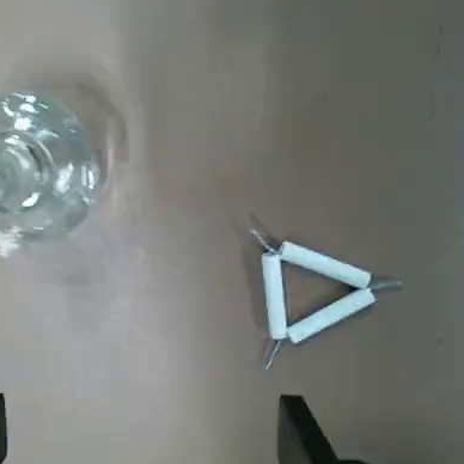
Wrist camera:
Question: To slide the alcohol lamp at pixel column 25, row 184 away from the clay triangle at pixel column 317, row 297, which way should I push it, right or left, from the camera's view?
Answer: left

Question: After a 180-degree roll of the camera about its lens axis, is the clay triangle at pixel column 317, row 297 pictured to the right or left of the alcohol lamp at pixel column 25, row 184?
Answer: left

